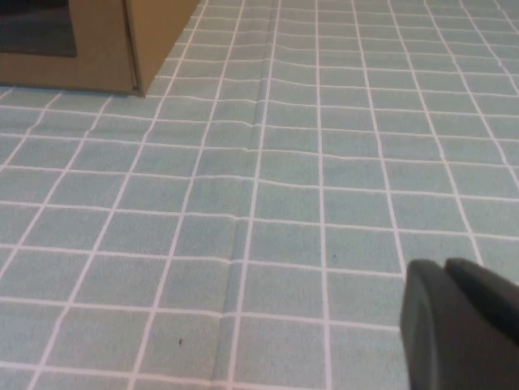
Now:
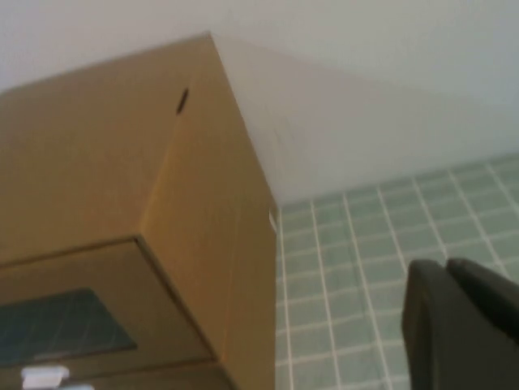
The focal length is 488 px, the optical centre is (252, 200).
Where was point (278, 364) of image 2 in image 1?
[169, 59]
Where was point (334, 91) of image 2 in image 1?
out of view
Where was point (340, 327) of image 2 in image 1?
[240, 49]
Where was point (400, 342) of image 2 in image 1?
[292, 62]
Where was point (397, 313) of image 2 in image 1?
[298, 48]
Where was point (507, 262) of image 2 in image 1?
[410, 38]
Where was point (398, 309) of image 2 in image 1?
[300, 47]
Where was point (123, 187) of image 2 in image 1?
out of view
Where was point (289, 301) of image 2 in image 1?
[197, 30]
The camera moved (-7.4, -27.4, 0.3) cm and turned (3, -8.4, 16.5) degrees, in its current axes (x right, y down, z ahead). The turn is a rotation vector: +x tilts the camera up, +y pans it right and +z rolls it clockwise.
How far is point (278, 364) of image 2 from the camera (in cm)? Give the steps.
In image 1: (169, 59)
Lens distortion: small
Corrected for the turn = (169, 59) rotated by (-3, 8.4, -16.5) degrees = (209, 107)
Parallax in y = 107 − 364 = -257 px
Pixels from centre = 107 − 200 = -93 px
Depth = (focal length × move down − pixels from centre × move ahead) ÷ parallax = (488 × (-27.4) − (-93) × 0.3) ÷ (-257) = (-13371.2 − (-27.9)) ÷ (-257) = -13343.3 ÷ (-257) = 51.9 cm
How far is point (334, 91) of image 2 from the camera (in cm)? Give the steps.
In image 1: out of view, so can't triangulate
Estimated depth ≈ 60.8 cm
